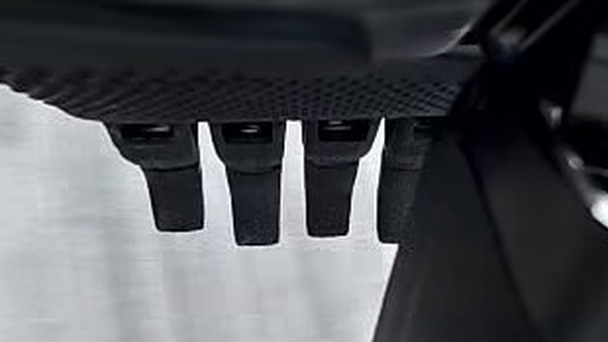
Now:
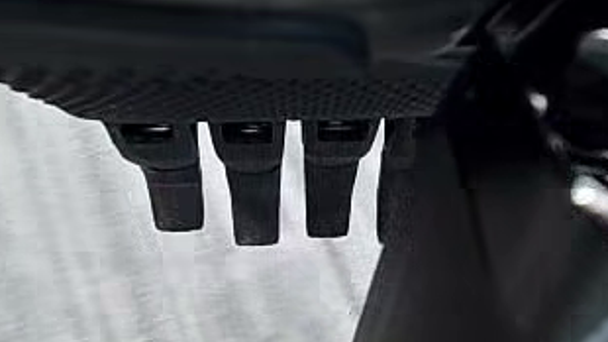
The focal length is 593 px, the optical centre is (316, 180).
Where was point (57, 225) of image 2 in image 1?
hidden
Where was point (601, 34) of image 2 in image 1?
moved
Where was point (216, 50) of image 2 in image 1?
on the gripper
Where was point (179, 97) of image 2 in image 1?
on the gripper
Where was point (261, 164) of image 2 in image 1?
on the gripper
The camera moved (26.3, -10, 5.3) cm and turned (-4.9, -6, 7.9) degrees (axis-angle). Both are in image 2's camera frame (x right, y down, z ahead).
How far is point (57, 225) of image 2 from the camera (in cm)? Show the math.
In image 1: hidden, so can't triangulate
Estimated depth ≈ 62.7 cm
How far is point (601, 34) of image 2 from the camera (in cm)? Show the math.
In image 1: it moved, so can't triangulate
Estimated depth ≈ 5.5 cm
